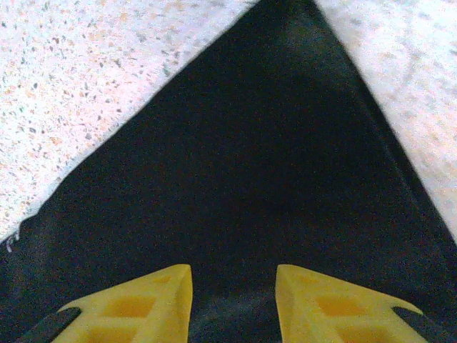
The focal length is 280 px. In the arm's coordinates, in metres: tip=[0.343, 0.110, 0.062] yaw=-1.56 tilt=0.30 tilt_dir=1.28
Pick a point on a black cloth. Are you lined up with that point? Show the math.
Black cloth: pixel (264, 161)
Where the gripper would land: (261, 208)
Offset right in the image ≈ 0.000 m
Offset up in the image ≈ 0.025 m
Image right, in the arm's axes = (cos(yaw), sin(yaw)) = (cos(-1.56), sin(-1.56)) = (0.011, -1.000)
Image up, in the arm's axes = (-sin(yaw), cos(yaw)) = (1.000, 0.011)
Move = offset right × image right + offset up × image up = 0.000 × (0.011, -1.000) + 0.025 × (1.000, 0.011) = (0.025, 0.000) m
New position = tip + move = (0.343, 0.110) + (0.025, 0.000) = (0.368, 0.110) m
Length of the move = √(0.025² + 0.000²) = 0.025 m
Lined up (within 0.02 m)? 0.025 ≥ 0.02, so no
